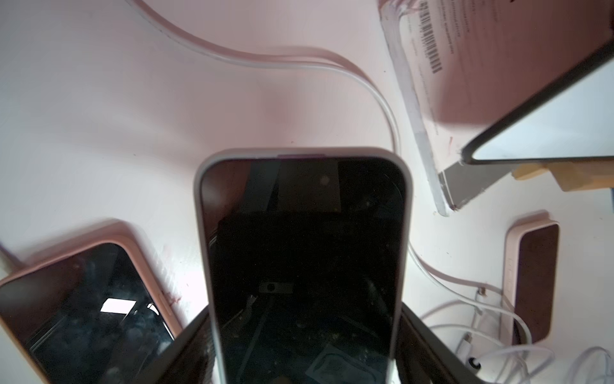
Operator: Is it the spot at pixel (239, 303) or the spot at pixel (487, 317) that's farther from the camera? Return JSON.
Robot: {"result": "spot at pixel (487, 317)"}
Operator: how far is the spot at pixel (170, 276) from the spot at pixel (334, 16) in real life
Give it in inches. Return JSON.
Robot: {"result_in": 8.7}
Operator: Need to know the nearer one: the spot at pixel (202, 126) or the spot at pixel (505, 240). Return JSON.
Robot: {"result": "spot at pixel (202, 126)"}
